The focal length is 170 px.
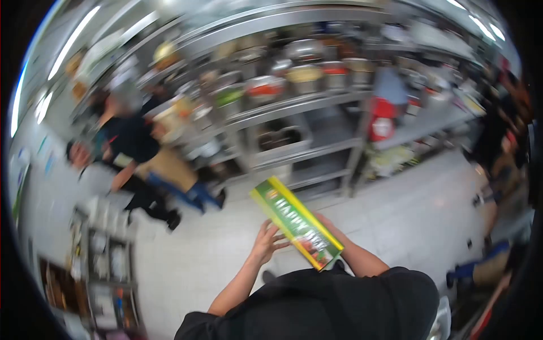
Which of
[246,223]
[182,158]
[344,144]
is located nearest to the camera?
[344,144]

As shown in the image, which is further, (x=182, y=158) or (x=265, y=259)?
(x=182, y=158)

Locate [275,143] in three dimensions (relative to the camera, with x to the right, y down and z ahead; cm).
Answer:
(0.8, -9.8, 81.8)

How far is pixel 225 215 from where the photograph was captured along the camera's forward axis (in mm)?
1752

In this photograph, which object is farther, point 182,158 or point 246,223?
point 246,223

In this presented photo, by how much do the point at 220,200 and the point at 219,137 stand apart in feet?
2.551

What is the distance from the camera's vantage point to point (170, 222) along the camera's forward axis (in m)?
1.705

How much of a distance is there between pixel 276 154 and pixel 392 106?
0.676 m

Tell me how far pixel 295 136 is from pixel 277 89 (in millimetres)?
283

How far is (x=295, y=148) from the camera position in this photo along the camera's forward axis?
0.804 m

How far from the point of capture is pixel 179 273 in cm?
140.0

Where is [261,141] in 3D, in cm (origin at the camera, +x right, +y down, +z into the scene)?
(-6.1, -10.5, 82.5)

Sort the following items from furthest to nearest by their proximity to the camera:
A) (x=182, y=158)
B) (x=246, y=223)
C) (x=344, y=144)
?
(x=246, y=223) > (x=182, y=158) > (x=344, y=144)

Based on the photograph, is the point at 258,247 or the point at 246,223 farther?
the point at 246,223

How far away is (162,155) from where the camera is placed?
107.0cm

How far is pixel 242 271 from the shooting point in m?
0.428

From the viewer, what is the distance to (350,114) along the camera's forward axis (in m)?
0.920

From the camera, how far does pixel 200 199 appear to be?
68.35 inches

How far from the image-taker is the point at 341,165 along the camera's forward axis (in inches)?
43.74

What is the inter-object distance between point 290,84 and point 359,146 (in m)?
0.514

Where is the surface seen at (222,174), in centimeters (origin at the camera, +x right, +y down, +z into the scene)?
(-56.3, 11.7, 182.6)

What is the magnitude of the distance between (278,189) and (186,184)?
1062 mm

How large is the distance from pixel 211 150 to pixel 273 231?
108.5cm
